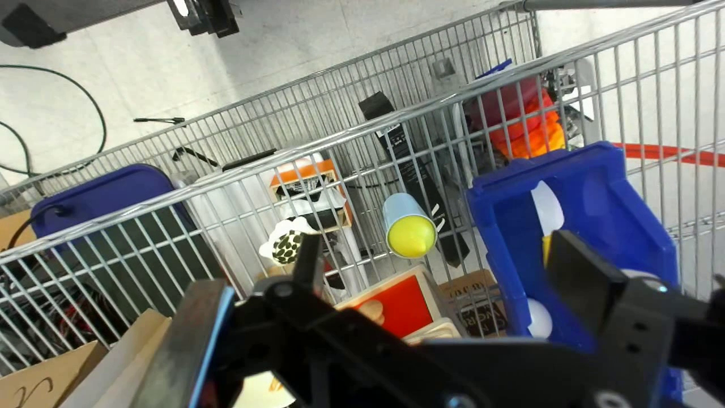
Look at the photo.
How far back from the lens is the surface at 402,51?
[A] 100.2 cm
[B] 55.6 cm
[A] 100.2 cm
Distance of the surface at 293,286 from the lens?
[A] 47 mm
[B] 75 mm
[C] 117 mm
[C] 117 mm
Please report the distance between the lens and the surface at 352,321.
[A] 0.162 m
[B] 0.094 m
[B] 0.094 m
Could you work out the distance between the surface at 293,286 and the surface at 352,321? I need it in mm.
29 mm
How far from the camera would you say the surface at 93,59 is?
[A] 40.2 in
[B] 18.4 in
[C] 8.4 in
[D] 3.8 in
[A] 40.2 in
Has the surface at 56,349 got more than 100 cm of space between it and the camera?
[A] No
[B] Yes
[A] No
